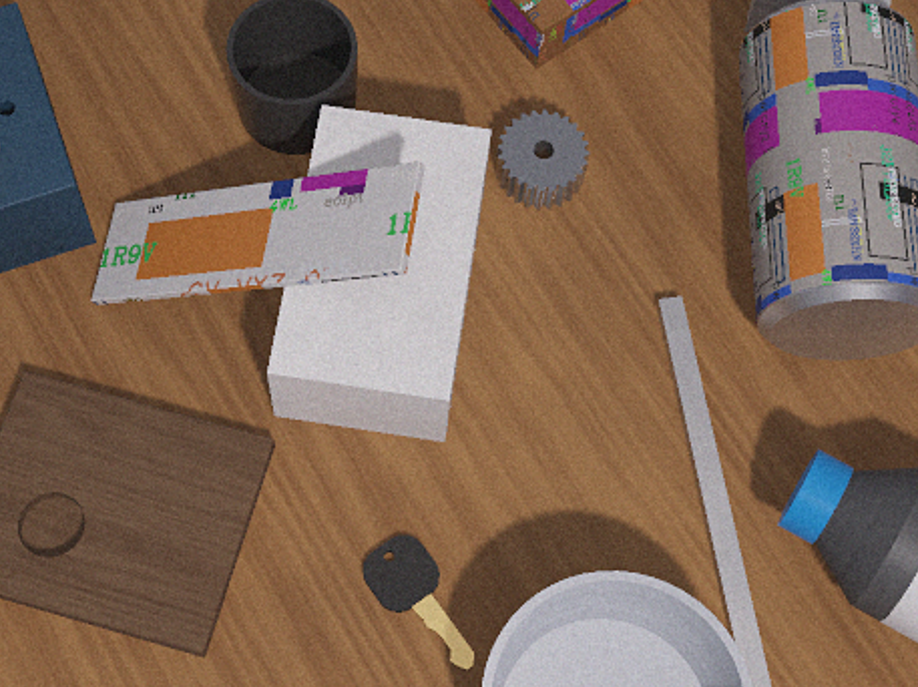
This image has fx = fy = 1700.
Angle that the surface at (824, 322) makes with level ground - 90°
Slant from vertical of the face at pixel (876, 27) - 71°
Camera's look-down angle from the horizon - 68°
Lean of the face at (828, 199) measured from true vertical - 67°
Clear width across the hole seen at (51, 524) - 1 inch
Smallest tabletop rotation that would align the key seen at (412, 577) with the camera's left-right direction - 54°
